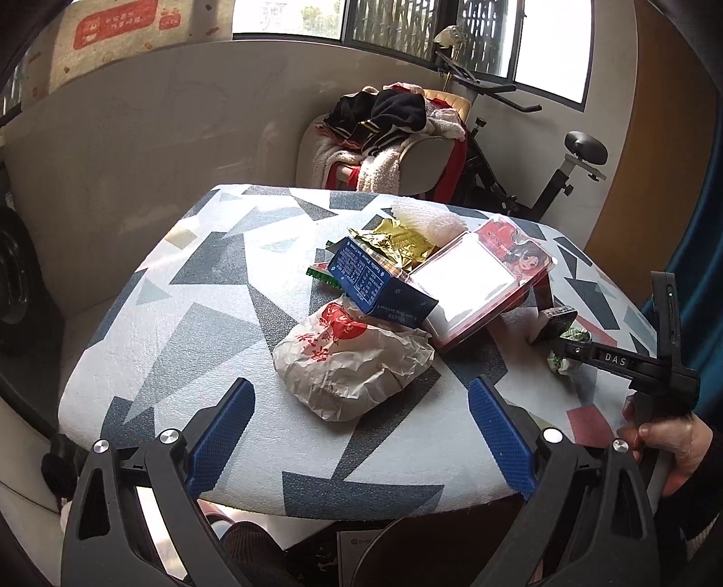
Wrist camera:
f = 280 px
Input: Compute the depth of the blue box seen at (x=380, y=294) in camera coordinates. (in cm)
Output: approx. 22.4 cm
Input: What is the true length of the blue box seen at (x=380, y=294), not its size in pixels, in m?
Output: approx. 0.109 m
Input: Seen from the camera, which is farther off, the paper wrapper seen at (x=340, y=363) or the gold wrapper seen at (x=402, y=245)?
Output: the gold wrapper
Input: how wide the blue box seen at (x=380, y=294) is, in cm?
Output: approx. 4.1 cm
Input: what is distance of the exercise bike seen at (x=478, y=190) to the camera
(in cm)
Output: approx. 120.6 cm
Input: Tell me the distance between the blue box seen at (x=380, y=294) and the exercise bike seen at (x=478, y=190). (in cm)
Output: approx. 125.3 cm
